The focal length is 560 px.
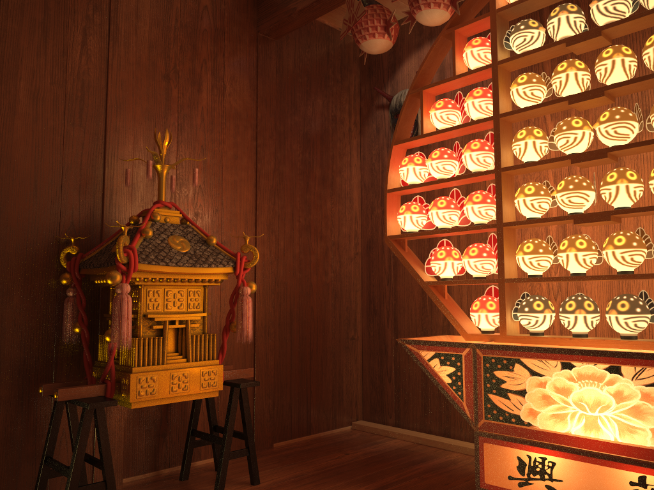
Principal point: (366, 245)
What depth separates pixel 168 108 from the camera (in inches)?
108

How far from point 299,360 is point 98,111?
5.42 feet

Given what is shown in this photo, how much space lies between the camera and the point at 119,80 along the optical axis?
102 inches

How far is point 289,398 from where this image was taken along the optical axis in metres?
3.15

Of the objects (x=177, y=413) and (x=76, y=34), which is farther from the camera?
(x=177, y=413)

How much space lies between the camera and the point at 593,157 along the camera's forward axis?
1.99 m

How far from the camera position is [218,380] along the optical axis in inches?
89.8

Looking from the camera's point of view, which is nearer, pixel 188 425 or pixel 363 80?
pixel 188 425

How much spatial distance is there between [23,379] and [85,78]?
4.25 ft

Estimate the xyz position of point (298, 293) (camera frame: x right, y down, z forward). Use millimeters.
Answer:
(-391, 281, 3248)

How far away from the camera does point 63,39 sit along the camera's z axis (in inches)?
95.6

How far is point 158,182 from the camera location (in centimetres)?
236

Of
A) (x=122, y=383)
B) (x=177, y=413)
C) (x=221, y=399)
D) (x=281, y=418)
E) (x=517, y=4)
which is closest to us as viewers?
(x=122, y=383)

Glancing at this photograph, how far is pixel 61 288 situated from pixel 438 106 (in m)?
1.78

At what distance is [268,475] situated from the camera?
8.39 ft

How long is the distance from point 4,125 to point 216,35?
116 cm

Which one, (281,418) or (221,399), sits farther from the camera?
(281,418)

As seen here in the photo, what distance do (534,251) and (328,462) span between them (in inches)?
57.4

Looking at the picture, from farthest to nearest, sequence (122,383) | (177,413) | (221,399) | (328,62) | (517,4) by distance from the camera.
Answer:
(328,62)
(221,399)
(177,413)
(517,4)
(122,383)

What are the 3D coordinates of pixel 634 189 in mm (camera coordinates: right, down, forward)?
(903, -188, 1901)

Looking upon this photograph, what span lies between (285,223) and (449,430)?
1.47 meters

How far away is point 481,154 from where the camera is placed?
2.32m

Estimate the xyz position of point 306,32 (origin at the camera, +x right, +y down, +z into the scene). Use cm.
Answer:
(-37, -130, 344)
